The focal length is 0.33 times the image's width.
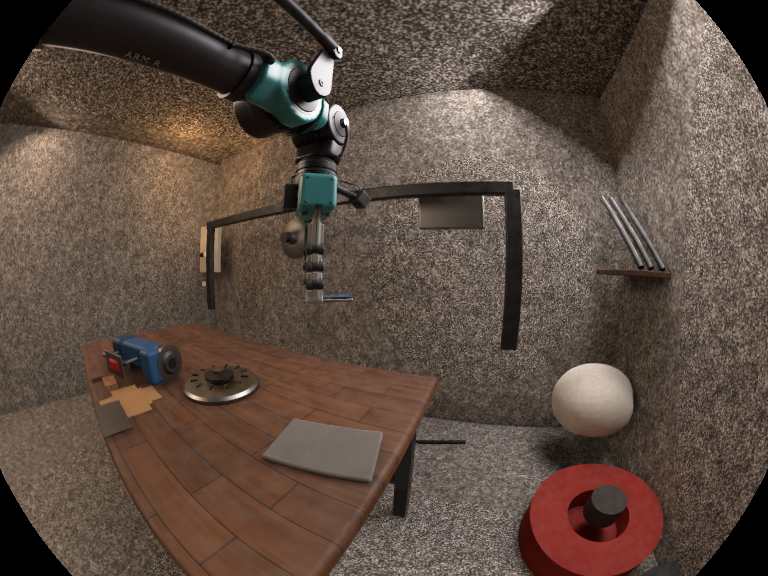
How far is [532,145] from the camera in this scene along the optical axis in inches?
51.82

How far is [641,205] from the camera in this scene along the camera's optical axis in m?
0.87

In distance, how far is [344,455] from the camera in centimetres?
41.9

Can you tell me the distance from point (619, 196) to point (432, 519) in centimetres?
215.0

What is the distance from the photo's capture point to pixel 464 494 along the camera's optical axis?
36.84 inches

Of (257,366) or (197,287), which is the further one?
(197,287)

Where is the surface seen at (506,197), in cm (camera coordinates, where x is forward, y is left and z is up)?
(103.7, -56.5, 41.7)

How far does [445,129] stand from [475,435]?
211.2cm

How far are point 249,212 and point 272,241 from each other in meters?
0.52

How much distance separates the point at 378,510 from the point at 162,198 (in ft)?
10.47

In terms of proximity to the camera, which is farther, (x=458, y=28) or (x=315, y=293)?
(x=458, y=28)

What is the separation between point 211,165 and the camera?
2.38 meters

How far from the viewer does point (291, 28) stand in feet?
2.69

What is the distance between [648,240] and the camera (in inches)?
31.78

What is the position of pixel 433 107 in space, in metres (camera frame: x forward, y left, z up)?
(1.536, -0.365, 1.330)

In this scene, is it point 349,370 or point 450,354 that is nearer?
point 349,370

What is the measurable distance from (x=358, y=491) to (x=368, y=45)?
1.92 metres

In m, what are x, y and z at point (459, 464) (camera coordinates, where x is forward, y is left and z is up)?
(1.175, -0.431, -1.007)

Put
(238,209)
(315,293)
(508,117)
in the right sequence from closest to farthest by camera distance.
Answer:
(315,293)
(508,117)
(238,209)

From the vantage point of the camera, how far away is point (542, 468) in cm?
100.1

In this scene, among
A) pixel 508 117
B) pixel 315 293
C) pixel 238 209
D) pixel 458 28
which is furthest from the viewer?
pixel 238 209

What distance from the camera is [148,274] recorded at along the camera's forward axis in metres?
1.81

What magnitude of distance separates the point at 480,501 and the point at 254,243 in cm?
265.2
